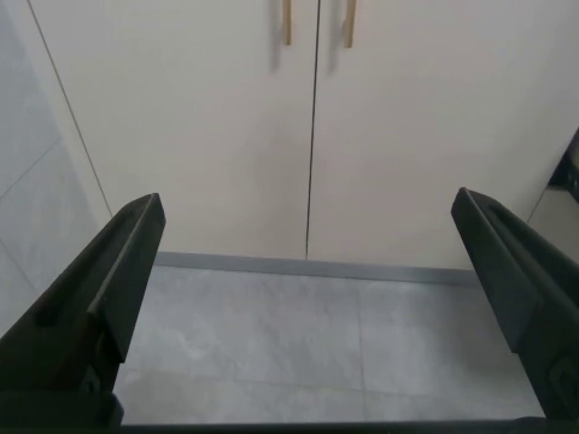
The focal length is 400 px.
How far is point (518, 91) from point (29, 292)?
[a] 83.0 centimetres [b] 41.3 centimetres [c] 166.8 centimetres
a
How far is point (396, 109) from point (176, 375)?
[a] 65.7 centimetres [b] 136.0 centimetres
a
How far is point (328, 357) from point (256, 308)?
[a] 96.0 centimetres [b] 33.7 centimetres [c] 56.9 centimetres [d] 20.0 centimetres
d
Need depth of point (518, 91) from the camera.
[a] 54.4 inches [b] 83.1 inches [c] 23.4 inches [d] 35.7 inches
c
